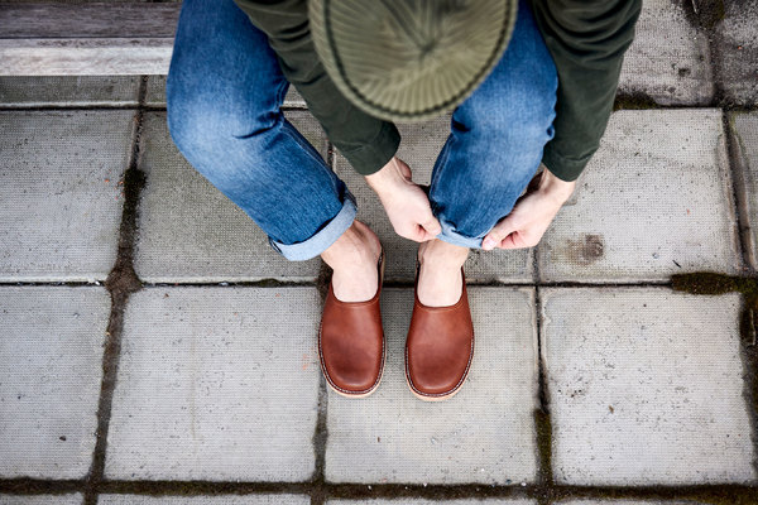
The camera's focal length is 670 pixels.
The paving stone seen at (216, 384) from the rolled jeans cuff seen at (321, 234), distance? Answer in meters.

0.45

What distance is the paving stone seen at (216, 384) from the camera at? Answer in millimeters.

1323

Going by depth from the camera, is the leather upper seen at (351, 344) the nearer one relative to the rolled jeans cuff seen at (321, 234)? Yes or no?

no

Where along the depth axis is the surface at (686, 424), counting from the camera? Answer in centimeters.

128

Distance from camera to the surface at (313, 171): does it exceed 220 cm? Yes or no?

no

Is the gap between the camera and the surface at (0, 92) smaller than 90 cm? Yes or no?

no

